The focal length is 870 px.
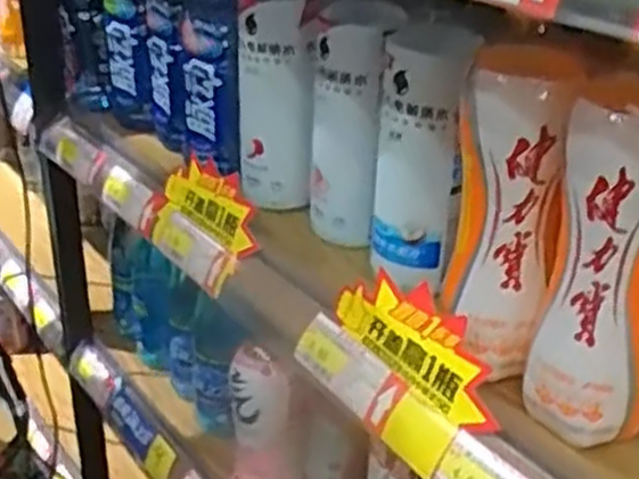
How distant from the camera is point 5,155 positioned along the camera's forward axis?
1.520 m

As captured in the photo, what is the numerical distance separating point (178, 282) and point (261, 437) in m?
0.260

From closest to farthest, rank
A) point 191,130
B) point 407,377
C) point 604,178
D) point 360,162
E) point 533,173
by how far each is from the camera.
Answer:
point 604,178, point 533,173, point 407,377, point 360,162, point 191,130

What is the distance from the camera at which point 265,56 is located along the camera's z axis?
0.665 meters

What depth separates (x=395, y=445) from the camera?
522mm

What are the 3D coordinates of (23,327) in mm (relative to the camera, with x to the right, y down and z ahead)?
(-522, 154, 1536)

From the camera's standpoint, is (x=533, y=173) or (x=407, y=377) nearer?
(x=533, y=173)

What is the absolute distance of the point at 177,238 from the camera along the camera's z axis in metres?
0.714

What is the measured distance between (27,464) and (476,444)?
4.486 ft

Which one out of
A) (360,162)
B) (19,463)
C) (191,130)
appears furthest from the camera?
(19,463)

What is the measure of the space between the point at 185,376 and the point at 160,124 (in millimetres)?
286

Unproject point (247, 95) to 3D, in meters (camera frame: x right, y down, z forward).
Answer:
(-0.057, -0.116, 0.692)

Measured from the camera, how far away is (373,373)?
543mm

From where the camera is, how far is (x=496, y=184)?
464 mm

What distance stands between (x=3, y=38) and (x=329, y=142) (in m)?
0.601

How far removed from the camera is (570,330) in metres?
0.446

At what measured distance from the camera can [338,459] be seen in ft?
2.628

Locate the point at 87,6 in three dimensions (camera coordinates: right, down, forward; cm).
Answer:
(-23.4, -23.5, 86.7)

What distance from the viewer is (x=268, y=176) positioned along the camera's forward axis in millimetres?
705

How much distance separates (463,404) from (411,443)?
40mm

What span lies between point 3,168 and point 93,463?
59.1cm

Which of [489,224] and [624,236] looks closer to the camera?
[624,236]

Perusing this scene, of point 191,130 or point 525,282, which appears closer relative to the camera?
point 525,282
